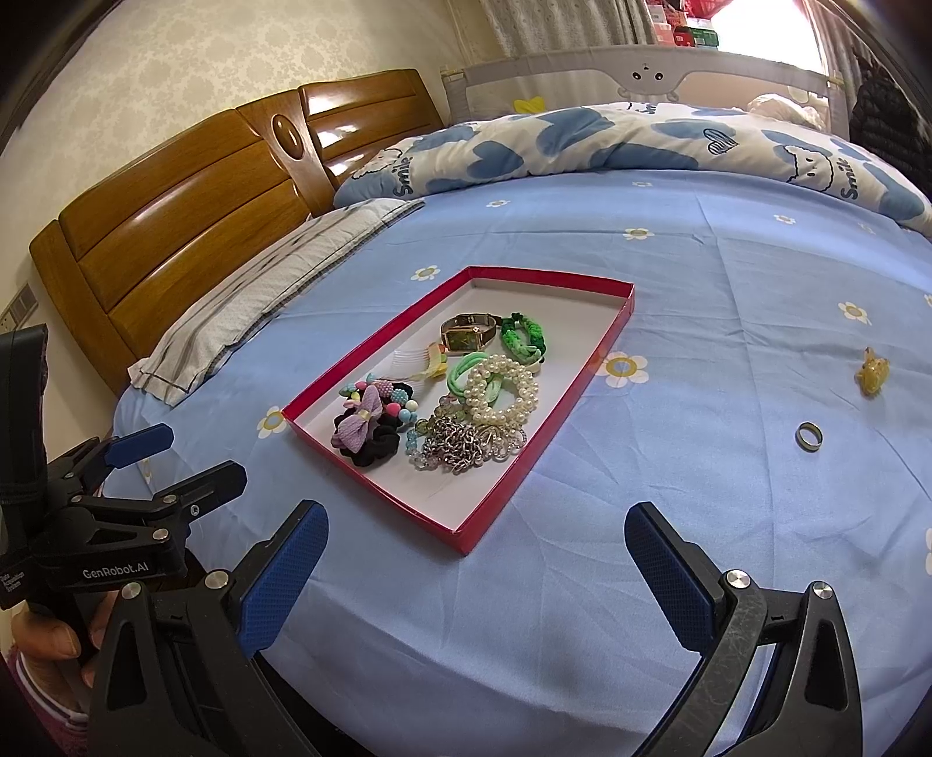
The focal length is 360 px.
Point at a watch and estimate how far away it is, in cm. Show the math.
Location: (466, 336)
Endpoints: (441, 339), (500, 325)
Apparent span = sqrt((500 - 441)^2 + (339 - 325)^2) = 61 px
Actual span: about 5.7 cm
Depth = focal length * actual span / apparent span = 360 * 5.7 / 61 = 33.6 cm
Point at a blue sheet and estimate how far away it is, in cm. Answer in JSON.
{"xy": [728, 361], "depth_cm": 24.2}
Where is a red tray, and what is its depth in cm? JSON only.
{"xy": [476, 525], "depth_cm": 18.1}
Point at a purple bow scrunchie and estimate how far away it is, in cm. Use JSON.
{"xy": [362, 434], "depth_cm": 24.1}
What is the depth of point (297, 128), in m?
0.855
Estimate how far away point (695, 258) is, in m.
0.363
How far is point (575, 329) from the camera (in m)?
0.320
